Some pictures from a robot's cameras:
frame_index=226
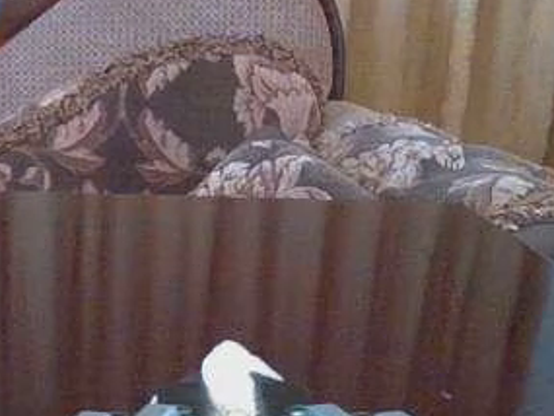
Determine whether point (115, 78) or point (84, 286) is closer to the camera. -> point (84, 286)
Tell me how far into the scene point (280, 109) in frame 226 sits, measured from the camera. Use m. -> 1.39 m
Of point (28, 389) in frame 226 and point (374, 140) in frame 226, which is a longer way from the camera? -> point (374, 140) in frame 226
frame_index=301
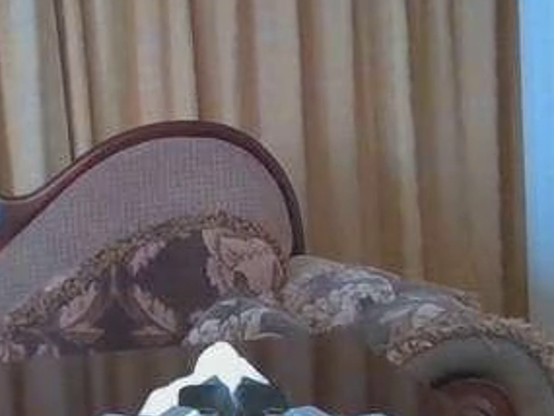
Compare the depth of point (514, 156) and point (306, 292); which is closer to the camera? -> point (306, 292)
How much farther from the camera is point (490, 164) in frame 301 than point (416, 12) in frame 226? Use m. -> 0.41 m
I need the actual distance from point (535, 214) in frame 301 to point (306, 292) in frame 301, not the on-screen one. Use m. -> 0.95 m
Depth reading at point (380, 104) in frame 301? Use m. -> 2.59 m
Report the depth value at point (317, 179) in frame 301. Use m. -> 2.55 m
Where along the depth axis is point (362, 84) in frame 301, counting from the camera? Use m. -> 2.59 m
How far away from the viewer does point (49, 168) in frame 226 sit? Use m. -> 1.32 m
